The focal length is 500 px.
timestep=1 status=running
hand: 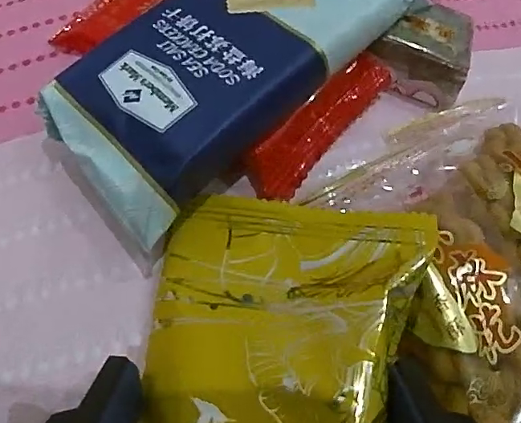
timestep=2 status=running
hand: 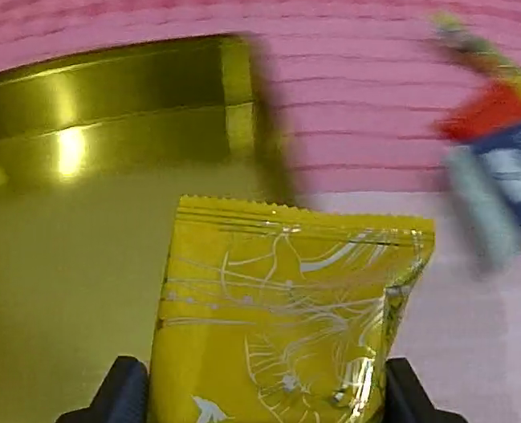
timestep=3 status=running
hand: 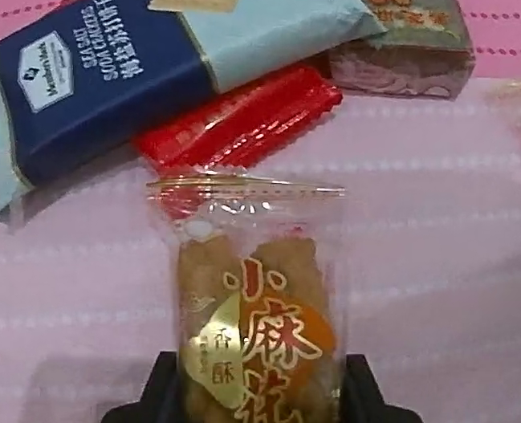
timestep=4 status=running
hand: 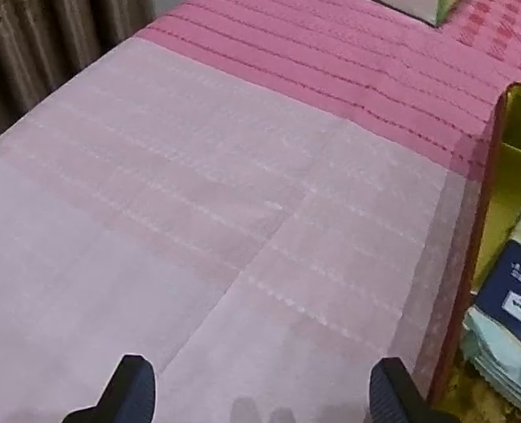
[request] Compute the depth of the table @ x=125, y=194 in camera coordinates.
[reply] Depth: 9.8 inches.
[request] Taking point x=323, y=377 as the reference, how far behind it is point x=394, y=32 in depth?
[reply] Something like 5.7 inches.
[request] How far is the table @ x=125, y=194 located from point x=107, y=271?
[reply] Straight line: 1.8 inches.
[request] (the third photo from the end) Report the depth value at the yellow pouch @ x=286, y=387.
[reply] The camera is 4.1 inches from the yellow pouch @ x=286, y=387.
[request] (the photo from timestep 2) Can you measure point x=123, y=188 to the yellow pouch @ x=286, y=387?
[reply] 6.0 inches or so.
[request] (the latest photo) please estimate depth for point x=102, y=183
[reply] The camera is 10.0 inches from point x=102, y=183.
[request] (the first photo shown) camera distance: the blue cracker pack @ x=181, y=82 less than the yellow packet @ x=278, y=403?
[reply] nope
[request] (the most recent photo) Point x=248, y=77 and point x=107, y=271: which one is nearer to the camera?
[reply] Point x=107, y=271.
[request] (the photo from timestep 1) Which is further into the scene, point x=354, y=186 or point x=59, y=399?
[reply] Point x=354, y=186 is the more distant one.
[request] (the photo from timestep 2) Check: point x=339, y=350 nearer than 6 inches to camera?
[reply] yep
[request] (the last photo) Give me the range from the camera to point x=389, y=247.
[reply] 9.2 inches, roughly.
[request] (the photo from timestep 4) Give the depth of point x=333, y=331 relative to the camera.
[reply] Approximately 8.2 inches.
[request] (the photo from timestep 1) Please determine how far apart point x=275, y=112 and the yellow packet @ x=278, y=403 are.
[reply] Roughly 3.0 inches in a straight line.
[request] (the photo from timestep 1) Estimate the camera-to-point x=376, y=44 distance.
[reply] Around 6.2 inches.
